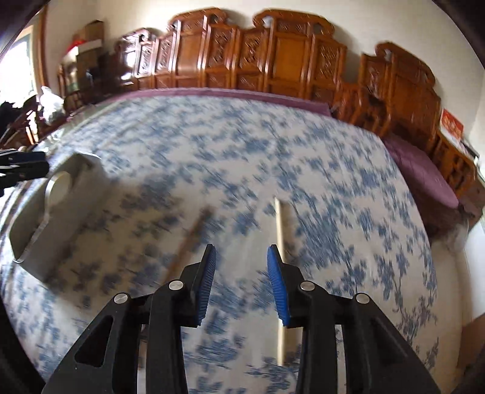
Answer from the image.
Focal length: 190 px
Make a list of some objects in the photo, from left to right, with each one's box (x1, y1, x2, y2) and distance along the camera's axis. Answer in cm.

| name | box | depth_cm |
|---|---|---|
| purple seat cushion | [111, 88, 332, 117] | 87.2 |
| light wooden chopstick | [274, 197, 286, 366] | 12.4 |

